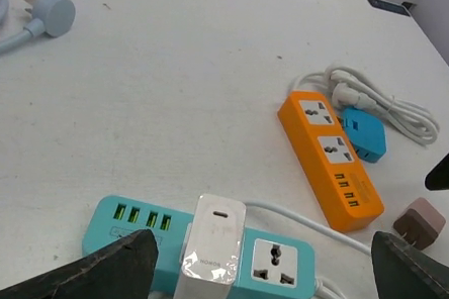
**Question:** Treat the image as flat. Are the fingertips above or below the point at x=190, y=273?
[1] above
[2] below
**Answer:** [1] above

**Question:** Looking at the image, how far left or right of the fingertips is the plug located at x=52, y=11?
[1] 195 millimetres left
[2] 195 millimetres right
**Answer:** [1] 195 millimetres left

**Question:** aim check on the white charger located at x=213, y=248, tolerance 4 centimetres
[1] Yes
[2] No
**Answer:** [2] No

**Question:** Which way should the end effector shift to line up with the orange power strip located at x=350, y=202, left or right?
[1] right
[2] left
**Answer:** [1] right

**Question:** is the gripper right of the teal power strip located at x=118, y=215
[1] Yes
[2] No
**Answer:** [1] Yes

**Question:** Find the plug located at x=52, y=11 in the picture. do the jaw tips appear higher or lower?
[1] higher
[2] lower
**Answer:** [2] lower

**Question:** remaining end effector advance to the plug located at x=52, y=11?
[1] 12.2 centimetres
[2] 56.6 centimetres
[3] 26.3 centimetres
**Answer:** [3] 26.3 centimetres

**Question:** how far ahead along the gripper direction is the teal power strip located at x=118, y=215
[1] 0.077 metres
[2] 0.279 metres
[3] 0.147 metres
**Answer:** [1] 0.077 metres

